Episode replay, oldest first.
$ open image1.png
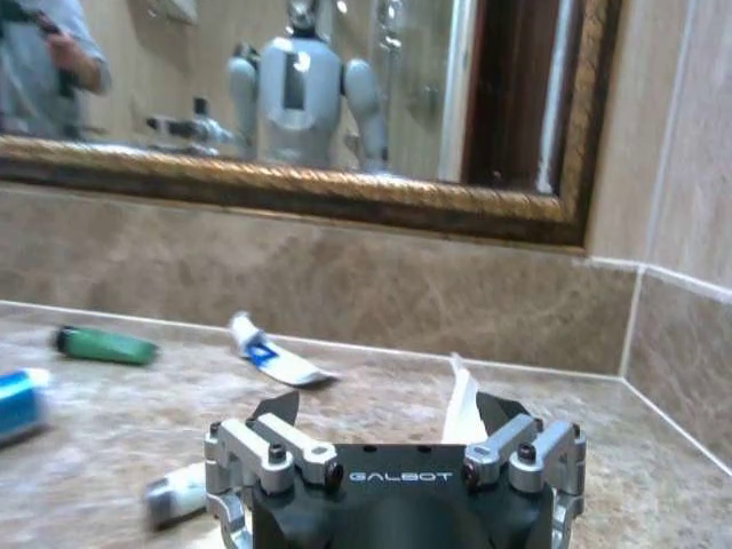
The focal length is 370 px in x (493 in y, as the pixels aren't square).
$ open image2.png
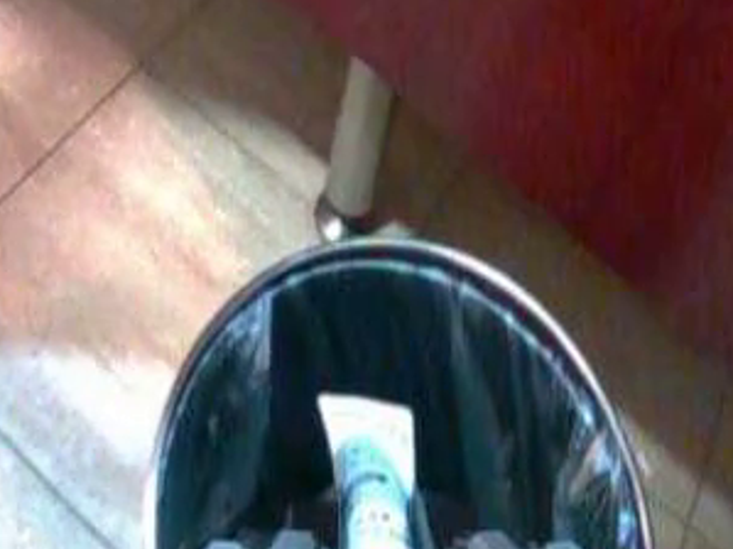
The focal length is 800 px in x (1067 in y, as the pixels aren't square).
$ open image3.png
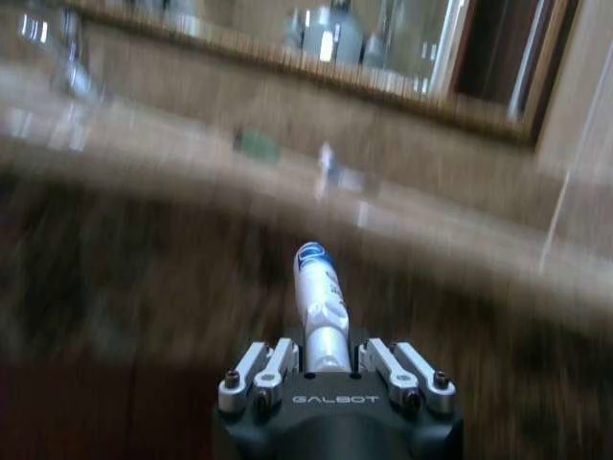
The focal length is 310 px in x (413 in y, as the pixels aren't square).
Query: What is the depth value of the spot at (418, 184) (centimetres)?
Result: 70.5 cm.
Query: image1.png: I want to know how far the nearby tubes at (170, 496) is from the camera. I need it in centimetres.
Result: 23.9 cm.
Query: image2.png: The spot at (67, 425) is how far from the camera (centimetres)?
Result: 61.9 cm.
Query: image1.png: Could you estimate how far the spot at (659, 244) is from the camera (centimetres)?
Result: 47.7 cm.
